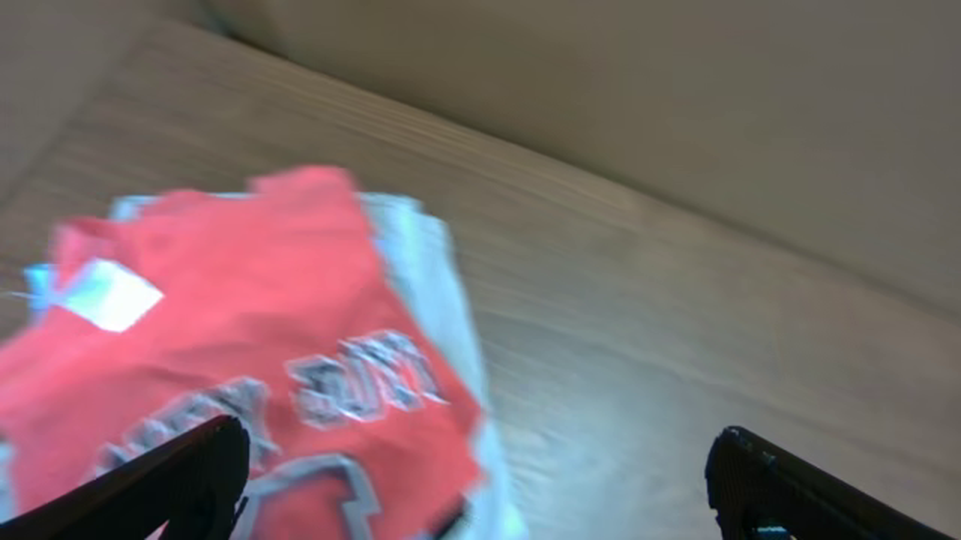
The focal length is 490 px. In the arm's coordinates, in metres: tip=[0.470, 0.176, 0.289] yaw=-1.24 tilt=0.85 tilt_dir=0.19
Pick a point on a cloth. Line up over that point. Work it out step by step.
Cloth: at (268, 344)
Where the gripper would land: (427, 456)
Gap right in the image: about -0.081 m
Gap up in the image: about 0.051 m
Image right, in the arm's axes = (cos(yaw), sin(yaw)) = (cos(-1.24), sin(-1.24)) = (0.325, -0.946)
Image up, in the arm's axes = (-sin(yaw), cos(yaw)) = (0.946, 0.325)
Move = gap right * image right + gap up * image up = -0.081 * (0.325, -0.946) + 0.051 * (0.946, 0.325) = (0.022, 0.093) m
Goal = tip + move = (0.470, 0.176) + (0.022, 0.093) = (0.492, 0.269) m
Length of the move = sqrt(0.022^2 + 0.093^2) = 0.096 m
Lined up before the move (within 0.02 m)? 0.096 >= 0.02, so no
